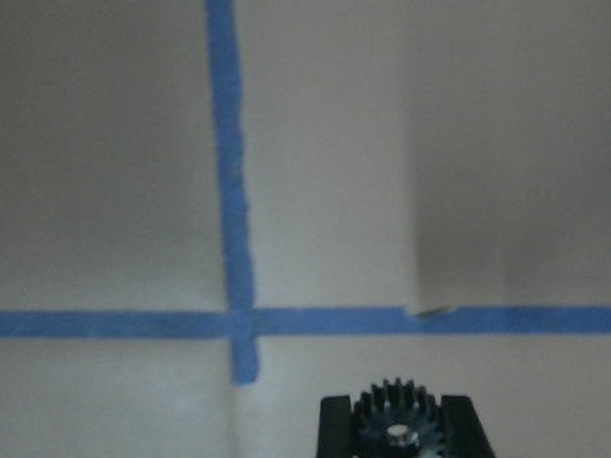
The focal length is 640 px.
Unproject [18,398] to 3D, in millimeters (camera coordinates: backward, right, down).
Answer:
(-219, -95, 56)

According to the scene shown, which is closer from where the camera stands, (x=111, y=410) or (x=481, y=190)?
(x=481, y=190)

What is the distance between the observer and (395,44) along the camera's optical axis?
18.0cm

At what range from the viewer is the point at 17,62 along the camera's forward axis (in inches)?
7.86

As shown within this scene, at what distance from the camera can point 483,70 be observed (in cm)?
17.9

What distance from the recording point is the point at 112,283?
207 millimetres

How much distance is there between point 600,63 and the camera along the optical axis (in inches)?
6.95

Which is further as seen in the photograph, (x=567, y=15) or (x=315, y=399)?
(x=315, y=399)

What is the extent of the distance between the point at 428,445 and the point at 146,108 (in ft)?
0.412

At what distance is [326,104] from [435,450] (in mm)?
99

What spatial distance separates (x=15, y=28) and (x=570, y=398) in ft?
0.670

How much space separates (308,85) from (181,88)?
0.039 metres

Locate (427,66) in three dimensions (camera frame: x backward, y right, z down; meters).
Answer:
(-0.180, 0.035, -0.047)

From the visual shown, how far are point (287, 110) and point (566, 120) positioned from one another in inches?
3.22

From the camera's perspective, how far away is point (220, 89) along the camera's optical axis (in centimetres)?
19.2

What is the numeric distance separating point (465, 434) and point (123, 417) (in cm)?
12.3

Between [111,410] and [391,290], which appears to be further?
[111,410]

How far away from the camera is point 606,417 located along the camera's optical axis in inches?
7.59

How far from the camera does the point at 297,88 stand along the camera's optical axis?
0.187 m

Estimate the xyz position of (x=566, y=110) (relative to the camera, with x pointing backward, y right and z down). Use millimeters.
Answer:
(-179, 76, -35)

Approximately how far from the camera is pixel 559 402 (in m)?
0.193
